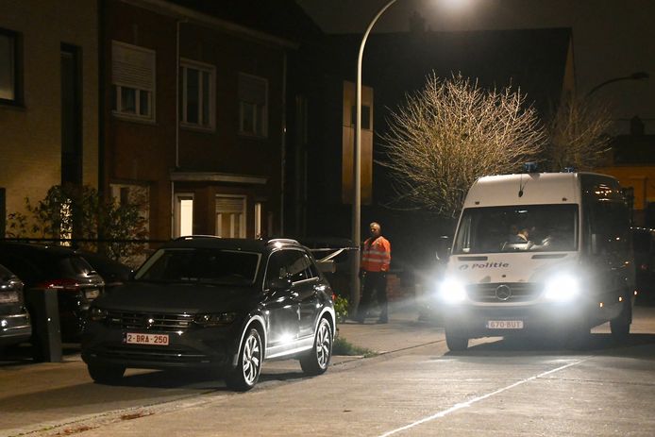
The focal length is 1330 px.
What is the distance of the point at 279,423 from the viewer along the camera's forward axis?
1098 cm

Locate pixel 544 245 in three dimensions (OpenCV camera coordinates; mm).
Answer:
(3036, 384, 18625)

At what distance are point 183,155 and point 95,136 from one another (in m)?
3.65

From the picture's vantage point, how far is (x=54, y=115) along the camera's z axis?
2620 centimetres

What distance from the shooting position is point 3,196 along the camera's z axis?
2480 cm

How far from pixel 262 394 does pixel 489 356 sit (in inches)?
207

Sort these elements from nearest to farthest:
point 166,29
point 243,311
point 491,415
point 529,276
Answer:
point 491,415
point 243,311
point 529,276
point 166,29

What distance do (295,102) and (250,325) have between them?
976 inches

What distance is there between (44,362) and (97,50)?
12.6m

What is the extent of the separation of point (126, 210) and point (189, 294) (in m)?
10.4

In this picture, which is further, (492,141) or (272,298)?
(492,141)

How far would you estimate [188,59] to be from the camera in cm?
3094

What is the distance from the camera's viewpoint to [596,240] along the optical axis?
18859 millimetres

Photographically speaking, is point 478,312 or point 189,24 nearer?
point 478,312

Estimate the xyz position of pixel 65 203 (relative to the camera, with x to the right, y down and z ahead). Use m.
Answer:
(-4.81, -0.28, 24.42)

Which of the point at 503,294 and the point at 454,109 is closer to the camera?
the point at 503,294

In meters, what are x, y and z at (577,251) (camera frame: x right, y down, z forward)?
(3.44, 0.46, 18.31)

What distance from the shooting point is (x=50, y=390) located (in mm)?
13383

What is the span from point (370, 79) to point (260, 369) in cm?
3892

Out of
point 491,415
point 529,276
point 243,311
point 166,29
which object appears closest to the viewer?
point 491,415

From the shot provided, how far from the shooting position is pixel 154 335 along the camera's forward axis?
13305 millimetres

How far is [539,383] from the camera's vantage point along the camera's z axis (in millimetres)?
13852

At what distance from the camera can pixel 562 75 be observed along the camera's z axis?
59250mm
